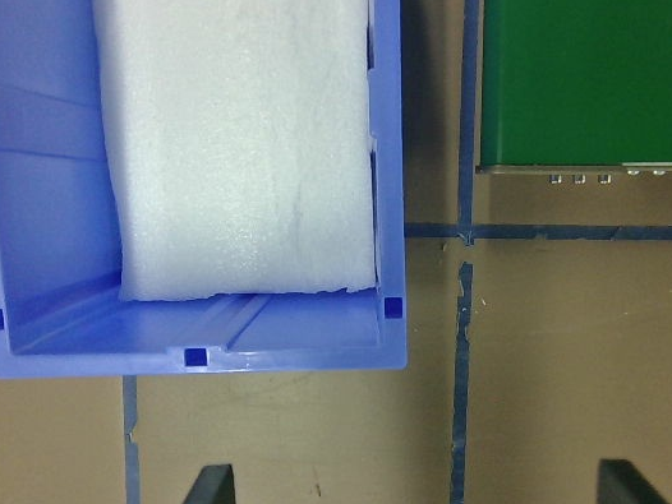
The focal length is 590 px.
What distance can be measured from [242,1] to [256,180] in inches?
4.24

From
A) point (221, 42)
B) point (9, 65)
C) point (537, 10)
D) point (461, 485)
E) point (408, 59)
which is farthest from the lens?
point (461, 485)

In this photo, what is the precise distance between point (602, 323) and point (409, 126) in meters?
0.19

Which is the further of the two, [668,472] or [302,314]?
[668,472]

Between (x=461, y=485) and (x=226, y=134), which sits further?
(x=461, y=485)

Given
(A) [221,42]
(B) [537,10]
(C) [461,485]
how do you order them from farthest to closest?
(C) [461,485], (A) [221,42], (B) [537,10]

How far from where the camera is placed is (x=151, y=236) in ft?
1.25

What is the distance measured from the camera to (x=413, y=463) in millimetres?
425

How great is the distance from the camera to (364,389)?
421 mm

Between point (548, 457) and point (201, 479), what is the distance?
35.0 cm

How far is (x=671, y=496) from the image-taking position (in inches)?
16.46

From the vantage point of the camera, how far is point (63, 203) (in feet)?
1.10

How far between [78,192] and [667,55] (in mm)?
341

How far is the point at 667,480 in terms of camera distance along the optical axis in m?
0.42

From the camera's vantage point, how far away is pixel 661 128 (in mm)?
322

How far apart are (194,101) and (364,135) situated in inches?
4.21

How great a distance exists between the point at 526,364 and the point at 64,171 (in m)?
0.32

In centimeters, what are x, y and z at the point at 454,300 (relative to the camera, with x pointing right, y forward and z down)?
(8.3, 41.0, 3.4)

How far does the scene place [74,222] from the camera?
1.142 feet

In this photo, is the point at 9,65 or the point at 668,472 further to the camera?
the point at 668,472

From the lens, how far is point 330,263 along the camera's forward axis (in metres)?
0.38

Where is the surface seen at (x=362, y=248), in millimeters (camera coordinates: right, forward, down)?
(17, 377, -2)

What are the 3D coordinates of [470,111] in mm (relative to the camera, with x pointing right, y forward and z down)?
(90, 395, -94)
